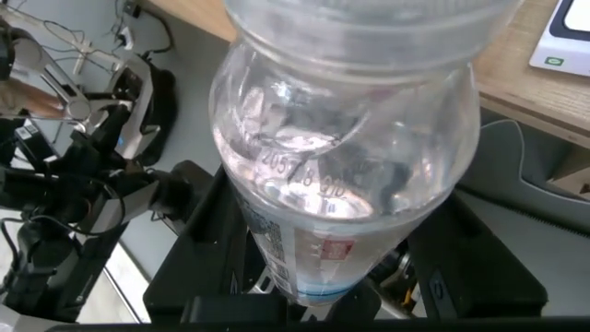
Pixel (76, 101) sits 54 inches from the camera.
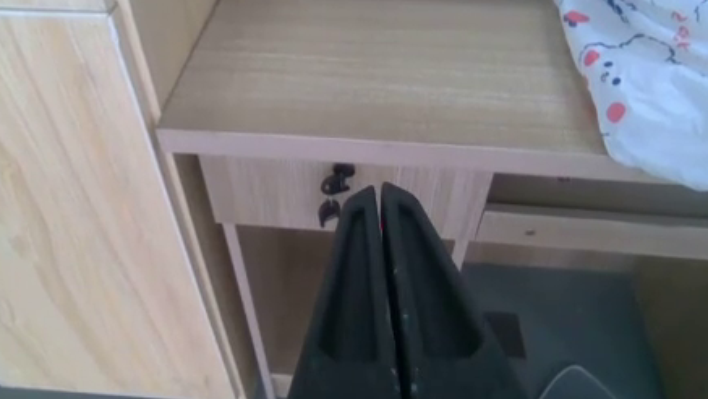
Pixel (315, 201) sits 20 inches from the camera.
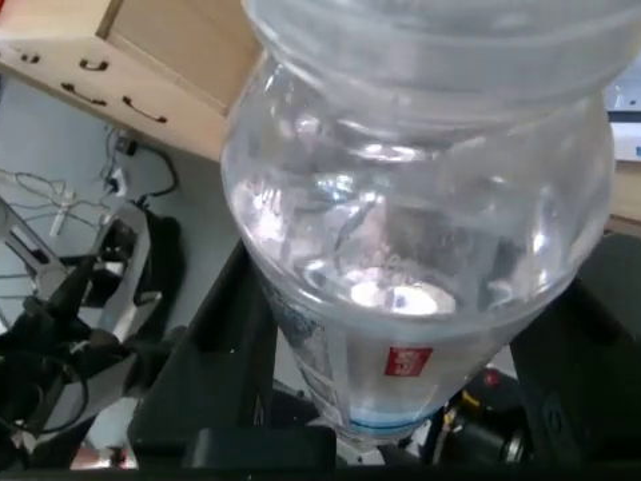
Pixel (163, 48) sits 30 inches from the camera.
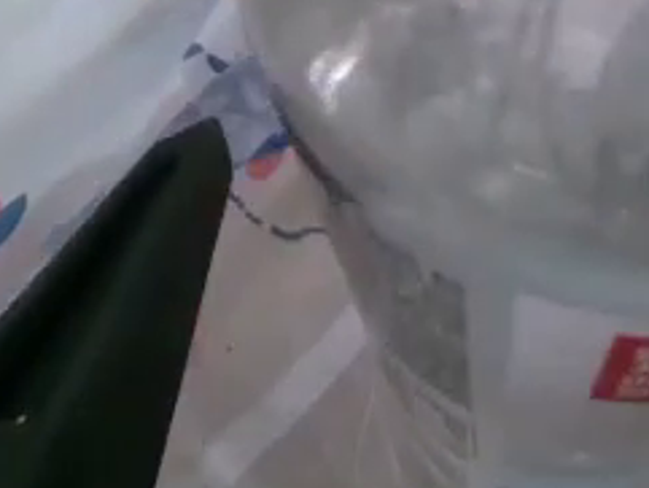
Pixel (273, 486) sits 8 inches from the camera.
